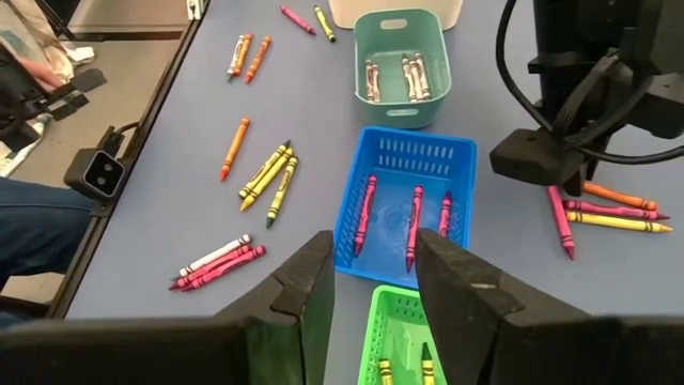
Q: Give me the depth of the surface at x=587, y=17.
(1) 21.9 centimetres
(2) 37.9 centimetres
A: 1
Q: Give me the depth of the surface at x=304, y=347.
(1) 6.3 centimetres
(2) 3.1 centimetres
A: 1
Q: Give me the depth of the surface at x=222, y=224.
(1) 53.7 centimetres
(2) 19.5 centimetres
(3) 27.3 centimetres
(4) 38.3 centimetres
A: 4
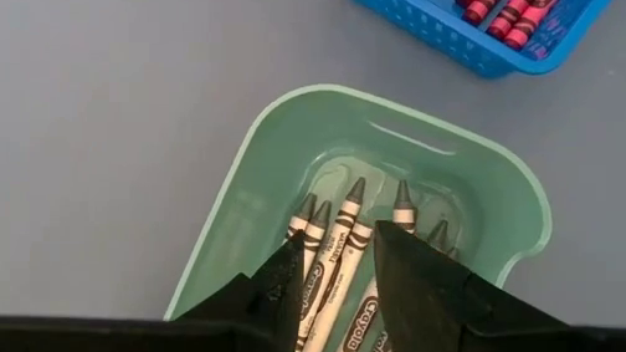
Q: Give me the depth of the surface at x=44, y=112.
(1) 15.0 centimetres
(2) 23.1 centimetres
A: 2
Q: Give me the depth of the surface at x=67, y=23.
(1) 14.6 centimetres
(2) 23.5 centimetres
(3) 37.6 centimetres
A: 2
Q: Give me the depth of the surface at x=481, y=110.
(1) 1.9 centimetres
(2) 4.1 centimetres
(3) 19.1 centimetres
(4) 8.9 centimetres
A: 3
